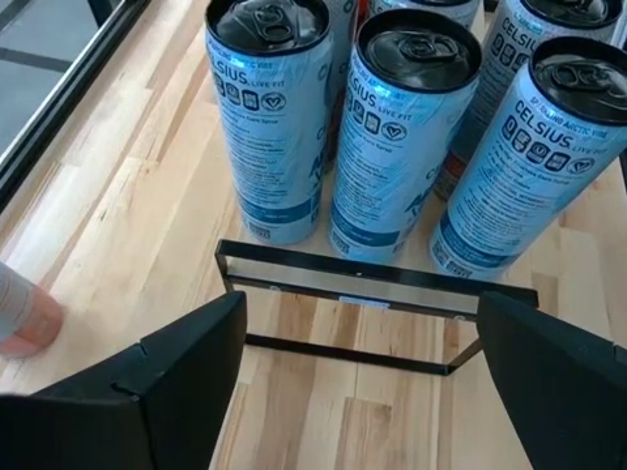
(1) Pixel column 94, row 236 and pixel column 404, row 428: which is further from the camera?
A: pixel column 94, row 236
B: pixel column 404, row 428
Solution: A: pixel column 94, row 236
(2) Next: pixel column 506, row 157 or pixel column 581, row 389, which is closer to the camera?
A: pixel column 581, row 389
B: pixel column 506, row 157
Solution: A: pixel column 581, row 389
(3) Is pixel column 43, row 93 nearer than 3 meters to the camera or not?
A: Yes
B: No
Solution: A: Yes
